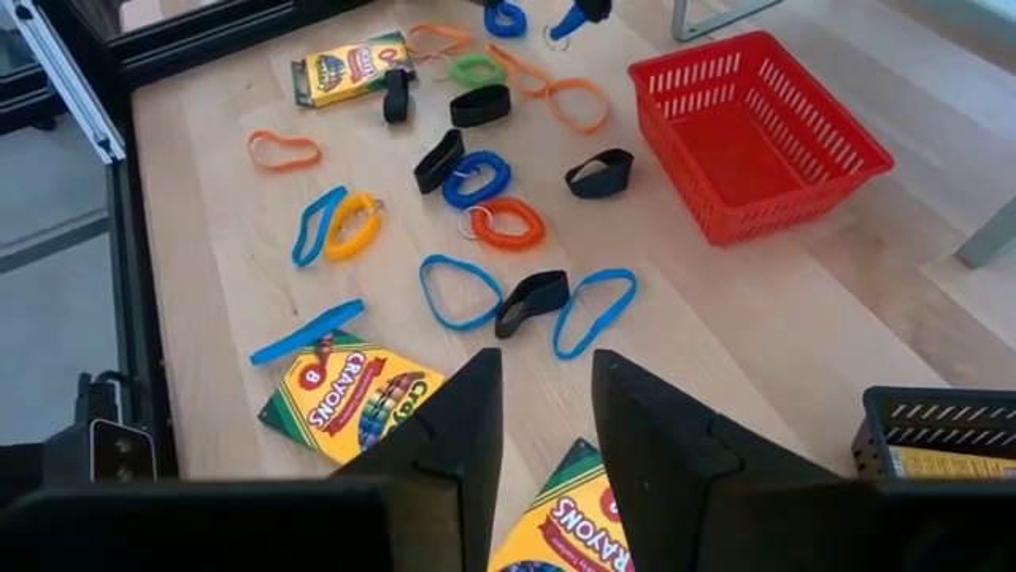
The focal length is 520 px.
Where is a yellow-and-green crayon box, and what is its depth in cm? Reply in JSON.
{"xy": [337, 73], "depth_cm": 49.0}
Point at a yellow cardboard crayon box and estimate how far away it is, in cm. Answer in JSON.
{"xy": [354, 388], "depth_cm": 31.6}
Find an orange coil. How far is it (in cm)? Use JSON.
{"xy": [505, 205], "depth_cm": 39.0}
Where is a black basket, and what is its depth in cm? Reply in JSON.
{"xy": [943, 420], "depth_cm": 24.6}
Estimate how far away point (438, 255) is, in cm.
37.5
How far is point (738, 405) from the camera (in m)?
0.299
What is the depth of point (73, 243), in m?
1.564
